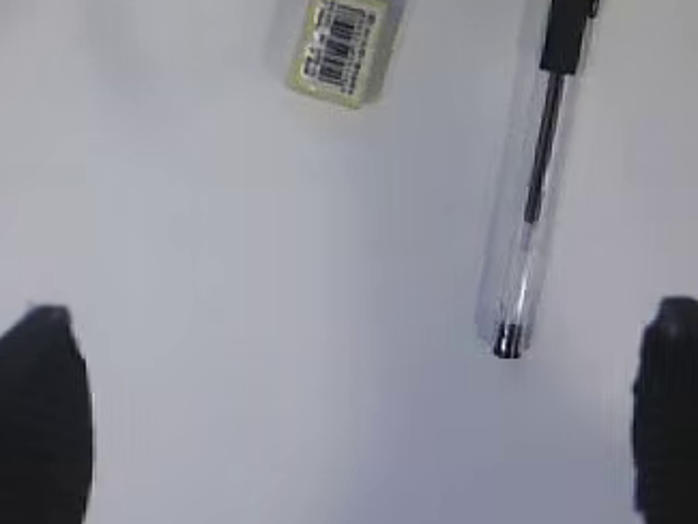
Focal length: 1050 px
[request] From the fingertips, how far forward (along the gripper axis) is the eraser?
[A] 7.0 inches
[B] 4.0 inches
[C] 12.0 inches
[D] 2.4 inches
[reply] [A] 7.0 inches
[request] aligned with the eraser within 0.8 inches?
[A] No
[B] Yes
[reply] [A] No
